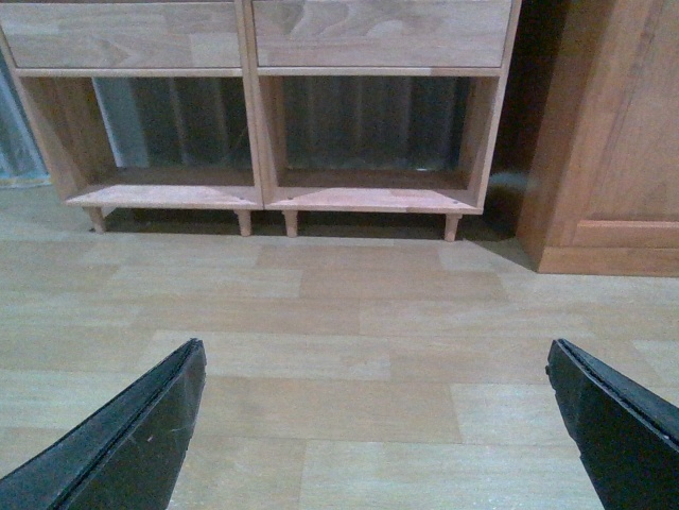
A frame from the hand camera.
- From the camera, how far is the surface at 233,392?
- ~29.7in
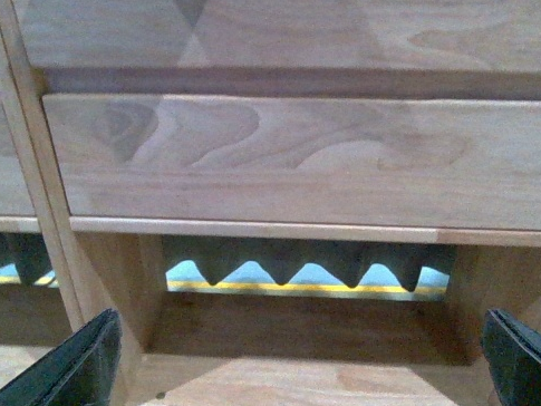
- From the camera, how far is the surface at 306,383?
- ~27.7in
